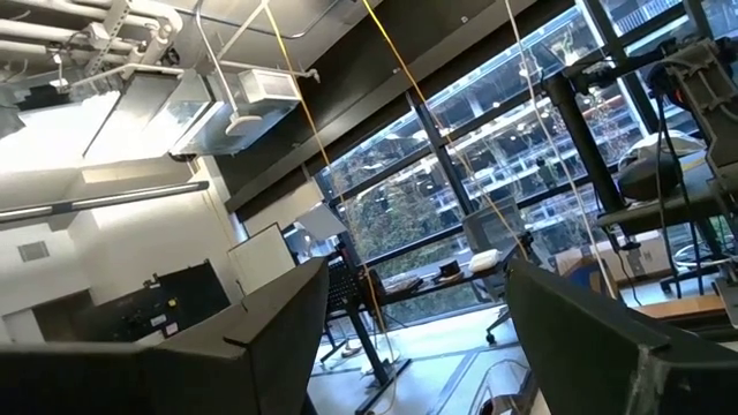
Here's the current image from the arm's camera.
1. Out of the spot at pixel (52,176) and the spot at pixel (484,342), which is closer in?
spot at pixel (484,342)
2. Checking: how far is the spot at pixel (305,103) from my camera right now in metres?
3.64
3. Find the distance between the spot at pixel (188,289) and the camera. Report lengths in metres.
3.38
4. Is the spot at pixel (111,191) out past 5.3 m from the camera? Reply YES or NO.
NO
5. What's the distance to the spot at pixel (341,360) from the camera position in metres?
3.75
